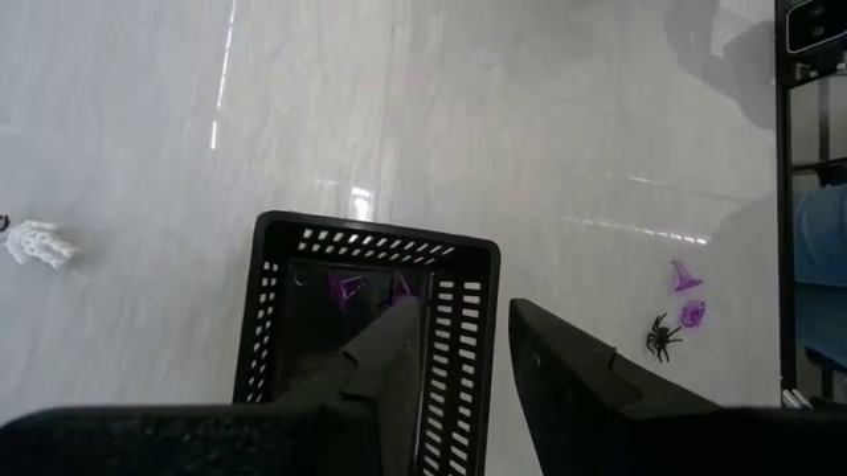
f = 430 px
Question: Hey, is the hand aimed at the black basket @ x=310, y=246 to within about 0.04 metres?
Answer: no

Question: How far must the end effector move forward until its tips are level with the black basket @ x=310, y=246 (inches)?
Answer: Estimated 3.9 inches.

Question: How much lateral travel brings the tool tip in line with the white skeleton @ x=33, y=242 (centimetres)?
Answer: From here, 17.8 centimetres to the left.

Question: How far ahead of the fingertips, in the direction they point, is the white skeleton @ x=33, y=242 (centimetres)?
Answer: Looks like 7.2 centimetres.

